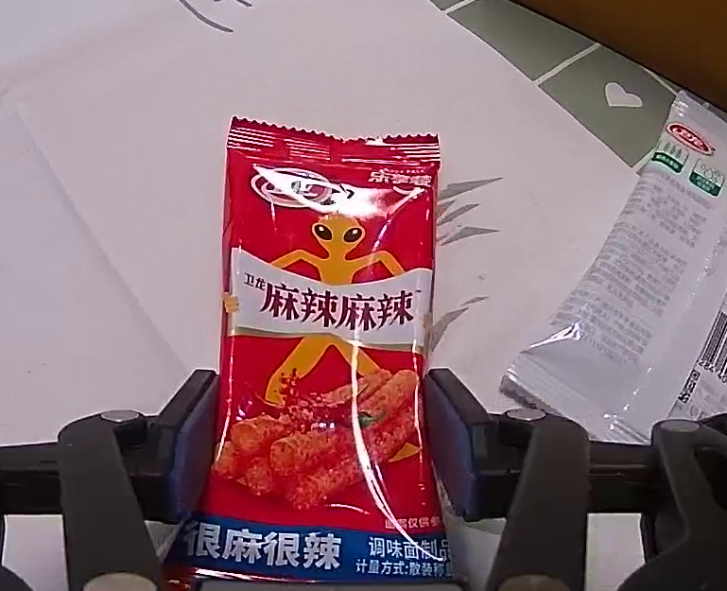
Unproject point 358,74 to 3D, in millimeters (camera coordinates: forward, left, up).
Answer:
(235, 1, 76)

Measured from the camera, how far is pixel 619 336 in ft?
0.600

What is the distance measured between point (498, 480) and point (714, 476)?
34mm

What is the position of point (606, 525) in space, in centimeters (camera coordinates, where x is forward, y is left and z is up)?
(16.8, -6.3, -6.0)

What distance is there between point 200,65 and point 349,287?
0.111 m

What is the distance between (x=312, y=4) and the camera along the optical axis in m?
0.251

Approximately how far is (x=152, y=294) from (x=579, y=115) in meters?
0.156

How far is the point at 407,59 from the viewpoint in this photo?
9.50 inches

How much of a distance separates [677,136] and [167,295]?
0.581 ft

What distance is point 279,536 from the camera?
138mm

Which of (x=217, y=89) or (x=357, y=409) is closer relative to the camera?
(x=357, y=409)

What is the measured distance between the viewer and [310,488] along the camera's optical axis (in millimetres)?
143

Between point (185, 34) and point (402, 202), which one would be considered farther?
point (185, 34)

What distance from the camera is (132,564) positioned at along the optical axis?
0.222 feet

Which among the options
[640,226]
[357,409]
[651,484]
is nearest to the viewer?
[651,484]

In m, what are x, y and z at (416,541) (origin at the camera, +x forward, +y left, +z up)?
(0.141, -0.011, -0.052)

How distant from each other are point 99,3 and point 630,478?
0.247 meters

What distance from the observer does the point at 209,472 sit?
0.141 metres

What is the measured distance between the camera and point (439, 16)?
0.254m

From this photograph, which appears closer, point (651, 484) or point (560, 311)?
point (651, 484)

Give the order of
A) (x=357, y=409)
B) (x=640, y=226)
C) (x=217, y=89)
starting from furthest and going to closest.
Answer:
(x=217, y=89) > (x=640, y=226) > (x=357, y=409)

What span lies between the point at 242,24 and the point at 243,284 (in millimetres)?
124

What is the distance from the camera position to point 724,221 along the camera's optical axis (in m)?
0.205
